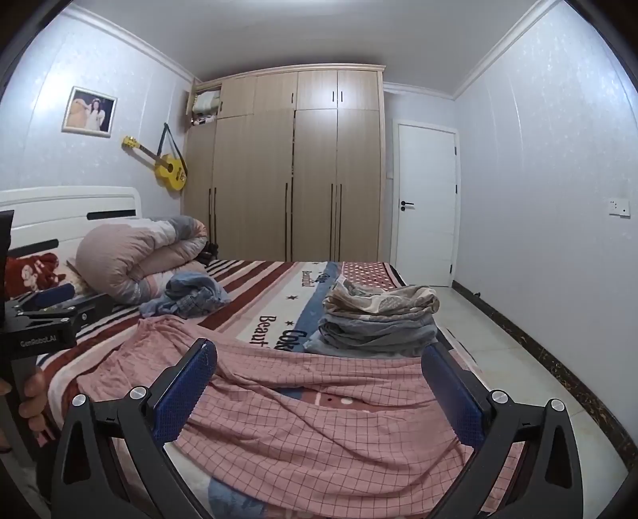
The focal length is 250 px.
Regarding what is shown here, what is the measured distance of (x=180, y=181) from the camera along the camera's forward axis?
216.9 centimetres

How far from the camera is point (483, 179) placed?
1.940 meters

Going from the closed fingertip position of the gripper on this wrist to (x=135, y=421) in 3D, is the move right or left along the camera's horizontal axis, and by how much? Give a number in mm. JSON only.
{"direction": "left", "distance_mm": 57}

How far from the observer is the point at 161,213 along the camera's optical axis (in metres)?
2.067

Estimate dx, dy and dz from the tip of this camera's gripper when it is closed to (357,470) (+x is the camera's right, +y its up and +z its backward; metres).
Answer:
(0.048, -0.209, -0.096)

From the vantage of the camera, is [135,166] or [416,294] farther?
[135,166]

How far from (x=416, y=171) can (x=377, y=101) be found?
970mm

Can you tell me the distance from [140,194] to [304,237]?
64.01 inches

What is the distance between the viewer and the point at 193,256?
1152 mm

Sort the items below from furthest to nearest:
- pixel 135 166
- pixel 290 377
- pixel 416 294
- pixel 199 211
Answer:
1. pixel 199 211
2. pixel 135 166
3. pixel 416 294
4. pixel 290 377

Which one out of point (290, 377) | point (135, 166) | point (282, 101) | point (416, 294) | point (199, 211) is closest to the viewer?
point (290, 377)

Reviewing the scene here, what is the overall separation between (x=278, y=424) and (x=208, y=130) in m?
2.752

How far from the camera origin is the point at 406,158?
251.1cm

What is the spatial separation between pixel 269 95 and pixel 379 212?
1.633 m

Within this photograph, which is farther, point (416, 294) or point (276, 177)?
point (276, 177)

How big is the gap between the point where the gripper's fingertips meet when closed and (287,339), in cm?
49.0

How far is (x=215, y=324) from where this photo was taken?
65.6cm

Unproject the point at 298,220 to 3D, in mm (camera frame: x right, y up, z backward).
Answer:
(-180, 477, -2256)

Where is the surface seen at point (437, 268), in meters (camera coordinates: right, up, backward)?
(1.476, 0.031, -2.785)

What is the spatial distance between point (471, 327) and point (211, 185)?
9.107ft

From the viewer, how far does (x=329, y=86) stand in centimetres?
191.4

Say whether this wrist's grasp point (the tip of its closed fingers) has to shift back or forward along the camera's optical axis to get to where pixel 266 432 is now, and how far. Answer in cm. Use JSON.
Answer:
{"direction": "forward", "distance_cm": 14.7}

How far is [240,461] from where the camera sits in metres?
0.236

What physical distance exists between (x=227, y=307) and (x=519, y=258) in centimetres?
201.0

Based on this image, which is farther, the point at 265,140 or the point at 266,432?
the point at 265,140

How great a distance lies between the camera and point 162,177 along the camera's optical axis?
6.375 feet

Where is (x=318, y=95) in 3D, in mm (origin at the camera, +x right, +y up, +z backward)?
(2, 1711, -1948)
